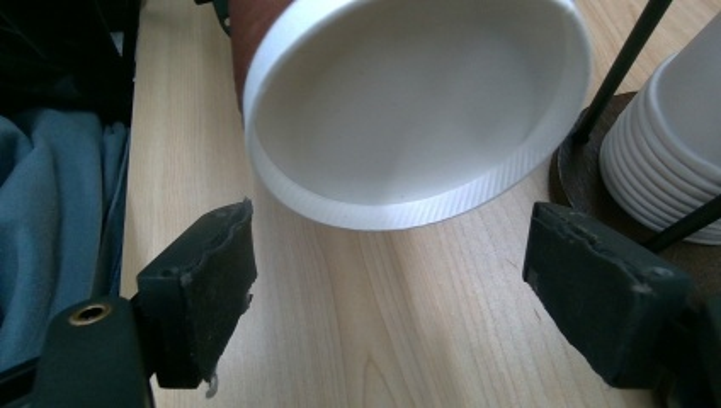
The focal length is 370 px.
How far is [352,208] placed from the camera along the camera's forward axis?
5.03 inches

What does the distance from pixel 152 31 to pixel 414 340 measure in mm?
314

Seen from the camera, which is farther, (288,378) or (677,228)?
(288,378)

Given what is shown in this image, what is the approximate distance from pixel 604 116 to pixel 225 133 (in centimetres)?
22.4

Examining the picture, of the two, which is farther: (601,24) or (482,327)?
(601,24)

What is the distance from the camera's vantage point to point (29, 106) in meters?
0.282

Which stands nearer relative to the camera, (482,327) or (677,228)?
(677,228)

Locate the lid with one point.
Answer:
[417,111]

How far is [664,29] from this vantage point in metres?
0.231

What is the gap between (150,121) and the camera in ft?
0.843

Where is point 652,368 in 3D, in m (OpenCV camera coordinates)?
(0.053, 0.029, 0.066)

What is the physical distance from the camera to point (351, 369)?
0.552 feet

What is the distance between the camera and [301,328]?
18.0 centimetres

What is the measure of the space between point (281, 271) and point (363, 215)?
0.084 meters

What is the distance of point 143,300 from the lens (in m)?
0.065

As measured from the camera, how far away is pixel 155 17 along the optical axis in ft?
1.016

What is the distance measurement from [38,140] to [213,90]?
0.107 metres

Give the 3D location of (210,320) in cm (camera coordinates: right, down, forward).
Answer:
(-3.0, 2.3, 7.4)
